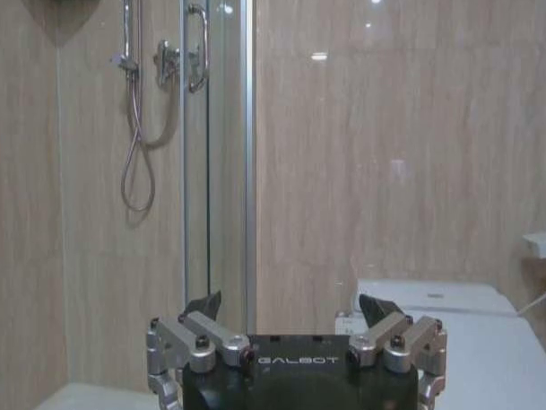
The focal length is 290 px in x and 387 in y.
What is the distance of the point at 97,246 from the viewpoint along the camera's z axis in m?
1.24

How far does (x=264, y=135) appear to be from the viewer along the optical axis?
1.15m

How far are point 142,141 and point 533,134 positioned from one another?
1.45 metres

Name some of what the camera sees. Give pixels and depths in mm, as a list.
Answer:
- lid (496, 353): 656 mm

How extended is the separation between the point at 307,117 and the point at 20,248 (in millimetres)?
1159

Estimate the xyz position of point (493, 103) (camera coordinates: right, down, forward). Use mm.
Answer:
(772, -266, 995)

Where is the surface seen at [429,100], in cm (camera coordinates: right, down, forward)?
(56.0, -28.0, 103.1)

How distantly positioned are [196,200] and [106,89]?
74.1cm

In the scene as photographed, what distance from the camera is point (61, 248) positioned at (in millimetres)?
1262

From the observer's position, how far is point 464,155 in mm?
1017

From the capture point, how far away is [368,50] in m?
1.06

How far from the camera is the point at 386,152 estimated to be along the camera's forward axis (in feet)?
3.48

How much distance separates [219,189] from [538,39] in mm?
1138

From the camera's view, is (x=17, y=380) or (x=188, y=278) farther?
(x=17, y=380)

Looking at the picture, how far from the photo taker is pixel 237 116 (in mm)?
1090

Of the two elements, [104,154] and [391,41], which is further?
[104,154]

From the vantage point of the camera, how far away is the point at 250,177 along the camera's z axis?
1.13 m
